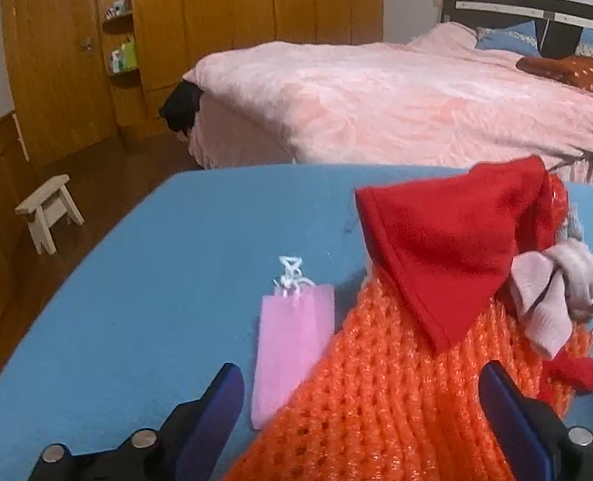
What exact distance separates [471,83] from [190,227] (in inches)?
28.60

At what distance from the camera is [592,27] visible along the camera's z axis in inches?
47.46

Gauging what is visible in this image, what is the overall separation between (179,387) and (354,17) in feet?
11.395

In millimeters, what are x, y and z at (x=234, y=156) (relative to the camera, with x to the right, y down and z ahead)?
(-179, -237, 972)

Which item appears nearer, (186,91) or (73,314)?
(73,314)

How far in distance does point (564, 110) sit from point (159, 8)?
273.4 cm

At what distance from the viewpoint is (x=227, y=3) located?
2339mm

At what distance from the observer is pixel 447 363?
0.129 meters

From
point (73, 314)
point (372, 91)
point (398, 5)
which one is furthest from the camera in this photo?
point (398, 5)

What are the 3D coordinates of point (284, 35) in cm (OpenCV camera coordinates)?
(-17.2, -176.9, 269.2)

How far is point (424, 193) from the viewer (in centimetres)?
14.3

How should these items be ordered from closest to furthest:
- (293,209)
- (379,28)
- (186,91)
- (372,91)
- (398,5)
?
(293,209) < (372,91) < (186,91) < (398,5) < (379,28)

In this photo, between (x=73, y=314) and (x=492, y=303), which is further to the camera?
(x=73, y=314)

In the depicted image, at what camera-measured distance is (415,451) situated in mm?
102

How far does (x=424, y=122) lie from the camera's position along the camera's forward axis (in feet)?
1.730

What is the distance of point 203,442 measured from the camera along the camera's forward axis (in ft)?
0.264

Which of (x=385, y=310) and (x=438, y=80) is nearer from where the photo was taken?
(x=385, y=310)

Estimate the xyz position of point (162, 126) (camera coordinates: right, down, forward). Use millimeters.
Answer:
(-1129, -937, 2661)

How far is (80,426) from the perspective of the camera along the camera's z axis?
15.7 cm

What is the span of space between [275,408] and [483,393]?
9.1cm

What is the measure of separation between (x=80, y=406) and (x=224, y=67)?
4.037ft

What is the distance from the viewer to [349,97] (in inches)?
21.23

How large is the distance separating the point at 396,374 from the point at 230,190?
28.7 centimetres
